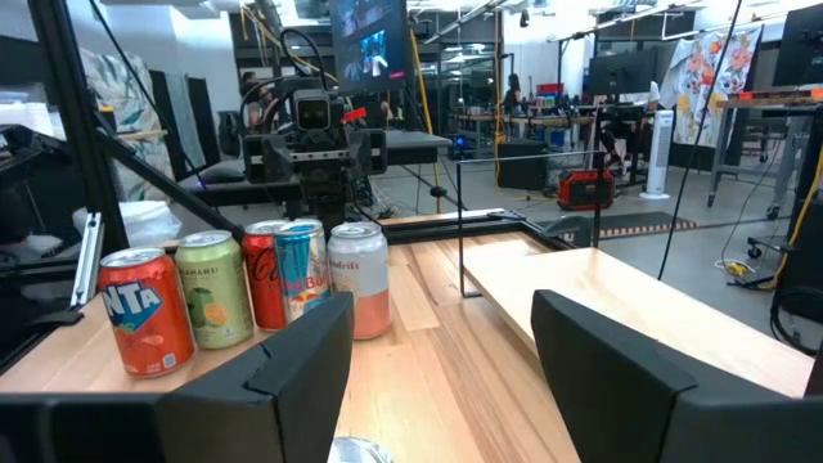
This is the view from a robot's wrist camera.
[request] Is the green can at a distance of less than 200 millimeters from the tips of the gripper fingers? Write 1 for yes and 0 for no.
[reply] 0
